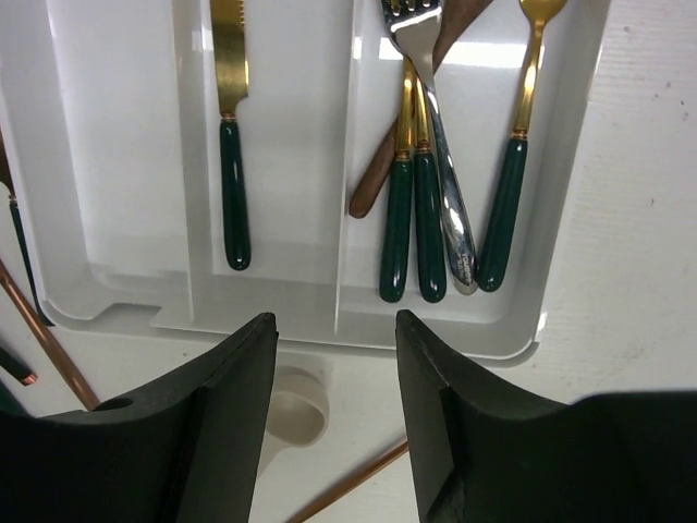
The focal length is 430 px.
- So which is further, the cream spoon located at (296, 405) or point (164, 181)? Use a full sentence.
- In terms of distance to the camera, between the cream spoon located at (296, 405) and point (164, 181) the larger belongs to the cream spoon located at (296, 405).
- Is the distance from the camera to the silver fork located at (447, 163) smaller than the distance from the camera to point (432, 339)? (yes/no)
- No
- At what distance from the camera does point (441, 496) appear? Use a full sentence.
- From the viewpoint of this photo, point (441, 496) is 7.5 cm away.
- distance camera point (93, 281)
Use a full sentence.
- Measured from the camera, point (93, 281) is 26.3 cm away.
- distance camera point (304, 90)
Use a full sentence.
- The distance from the camera to point (304, 90) is 22.0 cm.
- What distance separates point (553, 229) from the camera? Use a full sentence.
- The camera is separated from point (553, 229) by 20.5 cm.
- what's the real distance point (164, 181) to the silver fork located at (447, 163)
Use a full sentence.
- Measured in 3D, the distance from point (164, 181) to the silver fork located at (447, 163) is 15.6 cm.
